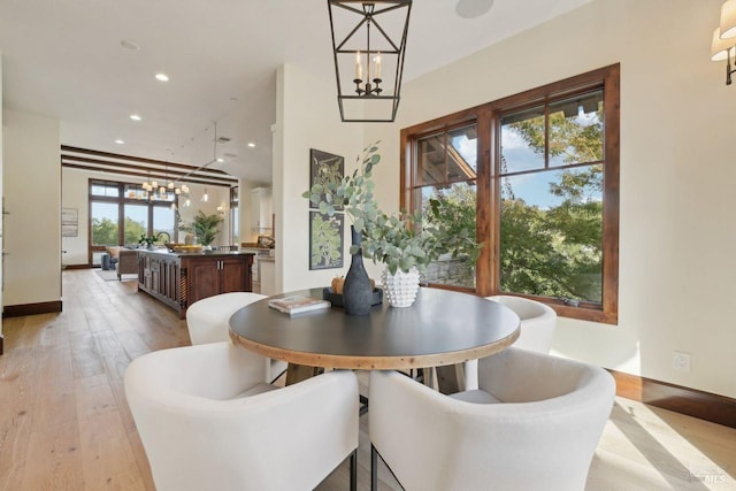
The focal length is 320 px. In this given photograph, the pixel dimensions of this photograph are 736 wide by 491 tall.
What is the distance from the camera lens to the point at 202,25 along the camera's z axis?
270 centimetres

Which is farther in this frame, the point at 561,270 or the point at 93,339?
the point at 93,339

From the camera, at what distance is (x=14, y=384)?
241 centimetres

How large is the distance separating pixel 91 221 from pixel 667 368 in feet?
47.6

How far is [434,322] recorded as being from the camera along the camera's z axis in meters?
1.32

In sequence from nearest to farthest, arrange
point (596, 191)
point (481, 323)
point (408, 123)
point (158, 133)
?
point (481, 323), point (596, 191), point (408, 123), point (158, 133)

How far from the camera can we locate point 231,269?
4832 mm

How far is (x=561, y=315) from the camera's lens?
8.50 feet

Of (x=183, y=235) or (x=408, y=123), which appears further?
(x=183, y=235)

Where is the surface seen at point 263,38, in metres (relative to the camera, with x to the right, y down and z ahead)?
(-0.93, -1.85, 2.86)

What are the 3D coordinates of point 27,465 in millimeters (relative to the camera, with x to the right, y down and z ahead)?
(-1678, 1081, 1574)

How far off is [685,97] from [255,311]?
2912mm

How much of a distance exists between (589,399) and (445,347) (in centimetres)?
38

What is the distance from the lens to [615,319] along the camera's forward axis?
2.32 meters

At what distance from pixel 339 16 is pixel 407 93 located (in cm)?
135

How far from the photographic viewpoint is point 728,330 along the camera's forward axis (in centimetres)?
192

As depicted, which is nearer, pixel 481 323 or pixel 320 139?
pixel 481 323

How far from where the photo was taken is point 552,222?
8.95ft

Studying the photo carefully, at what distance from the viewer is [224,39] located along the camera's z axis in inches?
113

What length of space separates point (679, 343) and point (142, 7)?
14.9 ft

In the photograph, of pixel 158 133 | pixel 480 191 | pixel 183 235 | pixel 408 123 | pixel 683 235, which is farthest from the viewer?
pixel 183 235

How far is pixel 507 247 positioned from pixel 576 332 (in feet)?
2.90

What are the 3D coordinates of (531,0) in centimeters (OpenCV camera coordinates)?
(125, -186, 243)
